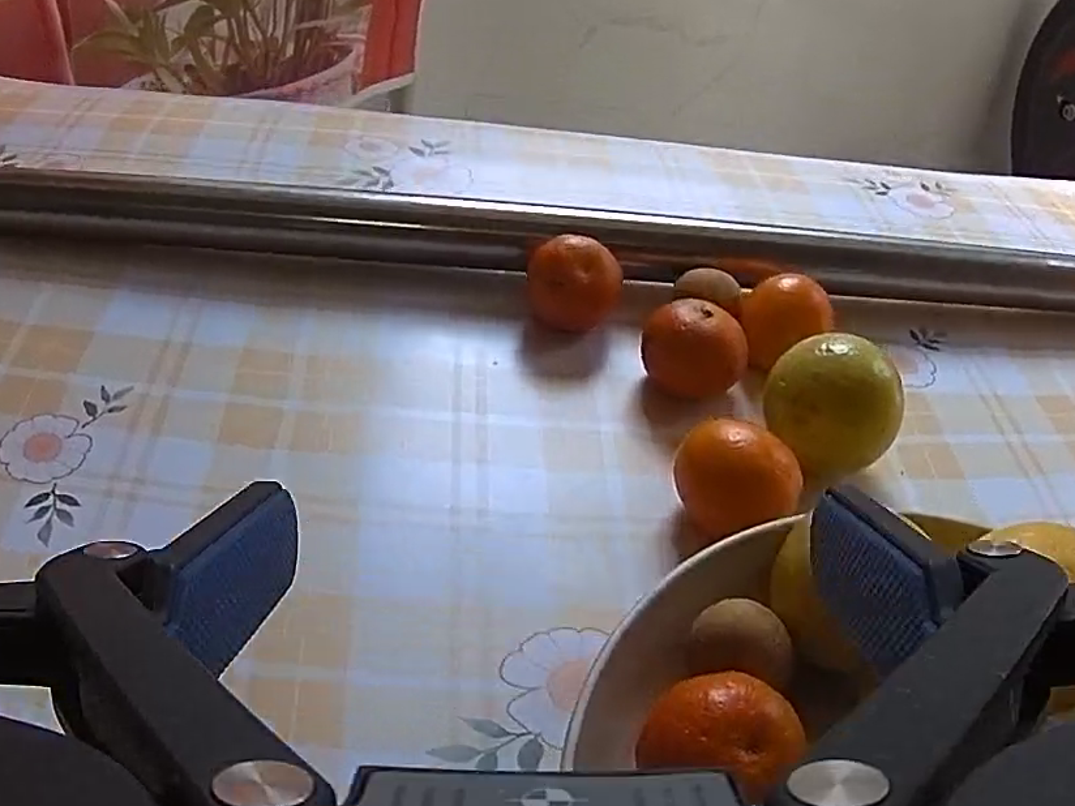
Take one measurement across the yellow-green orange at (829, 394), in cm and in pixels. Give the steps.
Physical size ~ 4.7 cm
Edge pixels: (796, 343), (874, 462)
Size in pixels = sqrt((874 - 796)**2 + (462 - 343)**2) = 142 px
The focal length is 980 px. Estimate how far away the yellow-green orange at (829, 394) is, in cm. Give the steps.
Distance = focal length * physical size / size in pixels = 980 * 4.7 / 142 = 32.4 cm
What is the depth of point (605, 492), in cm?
29.9
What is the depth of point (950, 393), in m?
0.37
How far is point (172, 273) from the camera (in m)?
0.36
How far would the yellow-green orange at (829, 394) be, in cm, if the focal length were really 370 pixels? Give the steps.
Distance = focal length * physical size / size in pixels = 370 * 4.7 / 142 = 12.2 cm
